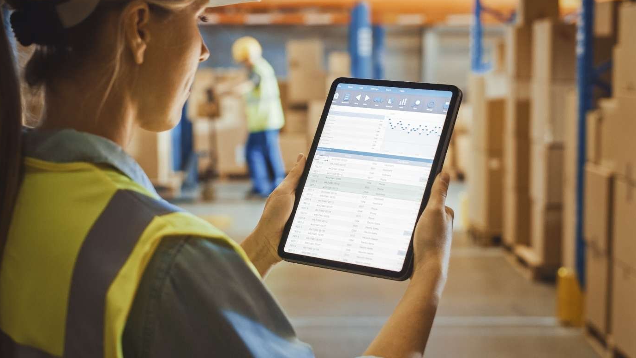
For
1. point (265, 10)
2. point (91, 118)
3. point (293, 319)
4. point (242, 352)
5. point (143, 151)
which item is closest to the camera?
point (242, 352)

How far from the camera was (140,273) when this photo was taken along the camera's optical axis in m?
0.84

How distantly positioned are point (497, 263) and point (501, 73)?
5.69 feet

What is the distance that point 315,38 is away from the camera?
16.0 metres

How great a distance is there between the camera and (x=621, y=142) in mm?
4426

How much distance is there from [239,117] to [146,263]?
36.5 feet

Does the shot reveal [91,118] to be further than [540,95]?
No

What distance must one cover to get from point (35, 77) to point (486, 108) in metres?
6.65

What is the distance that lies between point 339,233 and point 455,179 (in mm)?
11421

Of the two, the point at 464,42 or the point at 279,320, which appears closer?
the point at 279,320

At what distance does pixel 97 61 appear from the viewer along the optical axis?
1.02 m

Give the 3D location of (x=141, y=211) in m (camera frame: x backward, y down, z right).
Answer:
(-0.89, 0.04, -0.19)

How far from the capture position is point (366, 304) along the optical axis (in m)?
5.77

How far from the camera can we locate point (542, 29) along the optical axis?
605 cm

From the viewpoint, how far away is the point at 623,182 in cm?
438

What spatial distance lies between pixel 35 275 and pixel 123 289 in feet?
0.43

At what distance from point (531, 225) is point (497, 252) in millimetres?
532

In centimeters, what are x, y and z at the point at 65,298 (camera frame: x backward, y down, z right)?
(-88, 13, -27)

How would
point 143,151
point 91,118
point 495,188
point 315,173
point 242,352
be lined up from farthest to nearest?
point 143,151 > point 495,188 > point 315,173 > point 91,118 > point 242,352

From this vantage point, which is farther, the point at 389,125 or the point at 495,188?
the point at 495,188

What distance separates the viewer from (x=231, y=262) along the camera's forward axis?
2.88 feet

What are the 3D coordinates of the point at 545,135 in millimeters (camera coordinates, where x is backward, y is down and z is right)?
(-6112, -322, 1661)

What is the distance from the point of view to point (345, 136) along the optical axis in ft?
4.68
